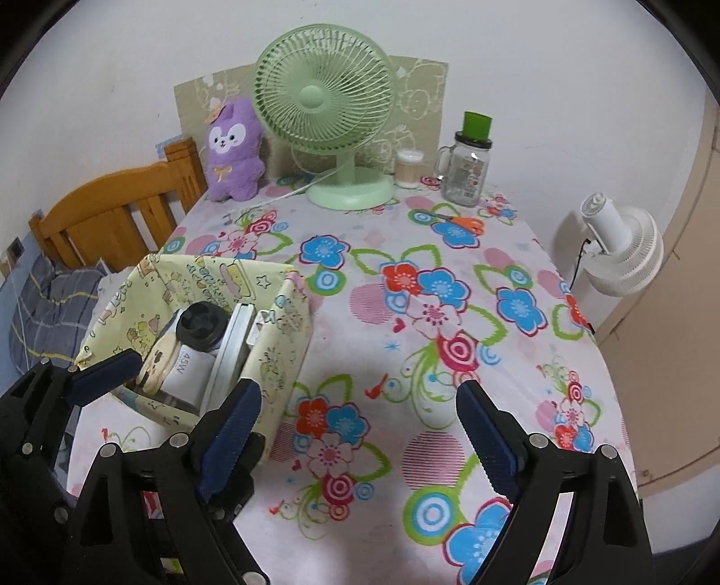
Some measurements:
Tell me how far into the scene the purple plush toy sits, measured from the camera. (in meters)
Not visible? Then just say "n/a".
0.435 metres
Please tell me the depth of the point at (x=175, y=252) as seen from the camera. (in meters)
0.402 metres
Figure out whether the point at (x=330, y=116) or the point at (x=428, y=523) is nearer the camera.
the point at (x=428, y=523)
the flowered cloth seen at (x=396, y=360) further than 0.53 metres from cam
(Y/N)
Not visible? Then just say "n/a".
N
Let me know the depth of the green fan. (in meters)
Not visible? Then just say "n/a".
0.304 metres
